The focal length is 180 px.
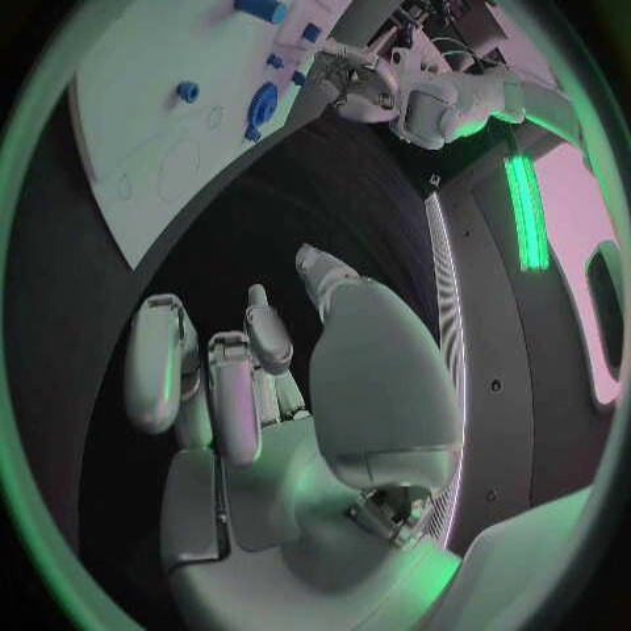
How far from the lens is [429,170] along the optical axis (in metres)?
2.196

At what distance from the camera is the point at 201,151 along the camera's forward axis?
0.154 meters

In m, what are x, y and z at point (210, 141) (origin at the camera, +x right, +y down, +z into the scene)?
(-0.120, -0.168, 0.156)

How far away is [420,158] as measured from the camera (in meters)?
2.121

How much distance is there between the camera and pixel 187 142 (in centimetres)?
12.1

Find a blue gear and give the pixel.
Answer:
[263,104]

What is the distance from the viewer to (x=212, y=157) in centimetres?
18.1

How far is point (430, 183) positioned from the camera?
7.588 ft

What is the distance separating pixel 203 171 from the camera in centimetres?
18.3

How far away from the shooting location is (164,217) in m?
0.160
